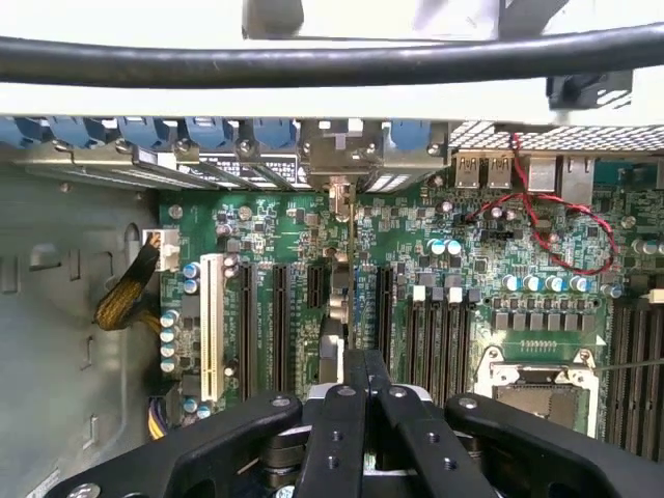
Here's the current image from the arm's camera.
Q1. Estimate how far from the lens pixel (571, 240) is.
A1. about 24.2 centimeters

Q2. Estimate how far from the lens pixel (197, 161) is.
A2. about 13.4 centimeters

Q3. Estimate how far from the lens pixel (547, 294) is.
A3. about 24.3 centimeters

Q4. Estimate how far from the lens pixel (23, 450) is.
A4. about 15.2 centimeters

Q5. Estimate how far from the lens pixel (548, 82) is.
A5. about 9.0 centimeters

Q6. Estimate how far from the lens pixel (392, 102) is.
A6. about 8.9 centimeters

